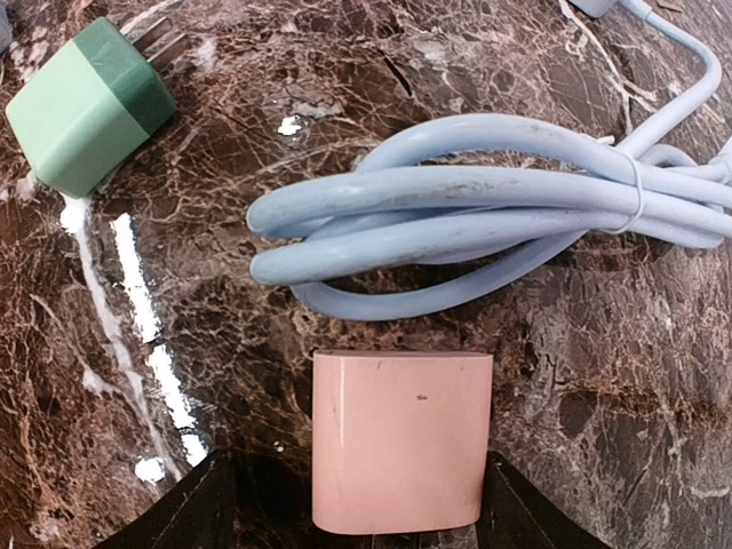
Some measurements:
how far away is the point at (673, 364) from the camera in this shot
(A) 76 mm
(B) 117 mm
B
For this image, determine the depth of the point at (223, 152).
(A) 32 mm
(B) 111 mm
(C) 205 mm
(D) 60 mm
B
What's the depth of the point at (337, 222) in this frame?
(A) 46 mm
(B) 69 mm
B
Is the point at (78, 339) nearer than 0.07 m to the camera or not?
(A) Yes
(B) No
B
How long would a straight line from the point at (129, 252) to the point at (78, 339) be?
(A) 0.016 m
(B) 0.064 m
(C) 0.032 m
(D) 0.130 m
C
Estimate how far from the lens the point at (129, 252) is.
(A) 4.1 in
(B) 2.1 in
A
